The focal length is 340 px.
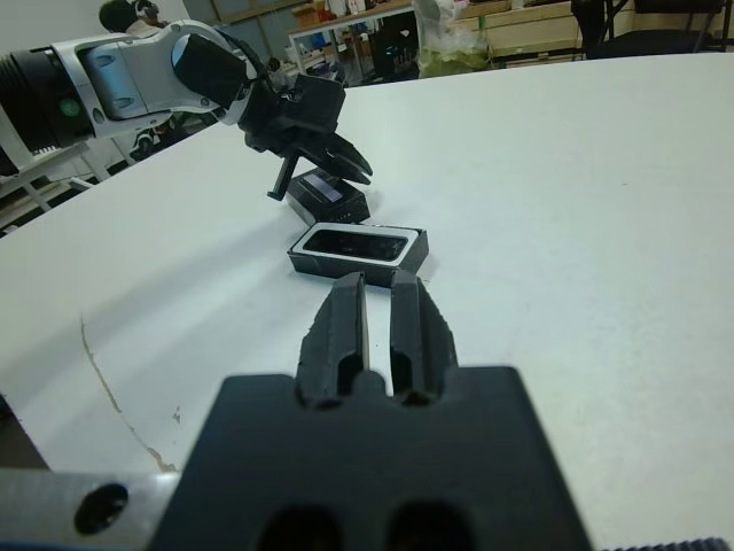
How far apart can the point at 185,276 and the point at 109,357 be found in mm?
97

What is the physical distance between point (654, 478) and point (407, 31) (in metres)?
4.512

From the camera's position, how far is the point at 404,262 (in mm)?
240

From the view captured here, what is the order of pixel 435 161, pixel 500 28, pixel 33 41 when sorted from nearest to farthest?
pixel 435 161 → pixel 500 28 → pixel 33 41

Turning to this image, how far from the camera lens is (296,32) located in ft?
11.654

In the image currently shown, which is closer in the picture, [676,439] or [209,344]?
[676,439]

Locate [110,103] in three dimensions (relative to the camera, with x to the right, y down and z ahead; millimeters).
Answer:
(-193, -137, 240)

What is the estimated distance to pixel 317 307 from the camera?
9.95 inches

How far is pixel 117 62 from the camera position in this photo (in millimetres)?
232

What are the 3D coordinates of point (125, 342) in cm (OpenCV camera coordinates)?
(-20.5, 3.9, 27.4)

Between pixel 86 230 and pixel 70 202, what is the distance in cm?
20.2

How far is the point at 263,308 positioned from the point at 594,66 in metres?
0.619

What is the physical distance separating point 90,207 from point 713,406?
30.58 inches

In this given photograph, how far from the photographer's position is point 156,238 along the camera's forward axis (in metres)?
0.410

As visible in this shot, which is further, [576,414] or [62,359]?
[62,359]

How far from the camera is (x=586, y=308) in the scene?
0.200m

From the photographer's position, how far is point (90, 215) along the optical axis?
1.748 feet

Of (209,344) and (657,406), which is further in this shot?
(209,344)

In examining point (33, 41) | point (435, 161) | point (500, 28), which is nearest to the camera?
point (435, 161)

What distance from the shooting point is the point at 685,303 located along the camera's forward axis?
18.7cm

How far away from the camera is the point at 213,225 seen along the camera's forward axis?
401 millimetres

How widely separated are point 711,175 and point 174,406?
1.413 ft

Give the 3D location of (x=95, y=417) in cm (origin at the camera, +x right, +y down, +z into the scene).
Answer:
(-18.8, 8.1, 22.2)
